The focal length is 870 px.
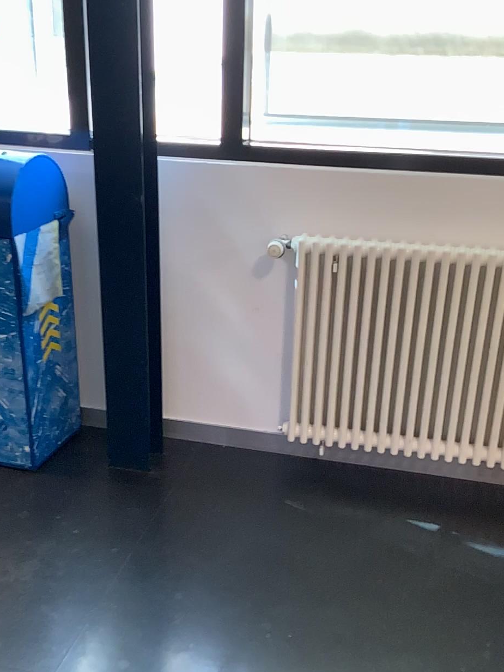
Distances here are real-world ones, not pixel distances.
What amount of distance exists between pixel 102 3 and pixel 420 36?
100cm

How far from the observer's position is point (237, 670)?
2152mm

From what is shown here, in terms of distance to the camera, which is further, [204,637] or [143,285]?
[143,285]

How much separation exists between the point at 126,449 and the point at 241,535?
0.56 metres

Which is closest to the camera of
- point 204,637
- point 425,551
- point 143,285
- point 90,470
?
point 204,637

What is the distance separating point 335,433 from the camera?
310 cm

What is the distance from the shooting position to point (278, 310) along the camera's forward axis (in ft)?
9.98

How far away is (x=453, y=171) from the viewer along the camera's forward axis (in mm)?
2780

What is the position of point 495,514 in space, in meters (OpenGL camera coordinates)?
(0.81, -0.60, -2.90)

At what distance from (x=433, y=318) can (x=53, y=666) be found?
62.6 inches

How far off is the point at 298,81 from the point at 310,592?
167 cm

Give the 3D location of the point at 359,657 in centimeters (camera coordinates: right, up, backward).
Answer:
(28, -83, -221)

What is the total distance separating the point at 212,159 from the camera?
294cm

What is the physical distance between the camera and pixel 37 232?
2946 millimetres

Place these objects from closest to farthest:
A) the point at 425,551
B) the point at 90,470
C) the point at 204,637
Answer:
1. the point at 204,637
2. the point at 425,551
3. the point at 90,470

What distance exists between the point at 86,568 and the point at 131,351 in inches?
29.7

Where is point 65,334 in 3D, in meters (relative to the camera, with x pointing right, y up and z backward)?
(-0.68, 0.00, -3.17)

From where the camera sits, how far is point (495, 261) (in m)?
2.79

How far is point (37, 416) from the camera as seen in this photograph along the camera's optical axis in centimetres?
312

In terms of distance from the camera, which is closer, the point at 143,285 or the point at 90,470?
the point at 143,285

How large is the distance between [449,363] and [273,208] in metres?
0.78

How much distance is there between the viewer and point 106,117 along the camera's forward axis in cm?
266
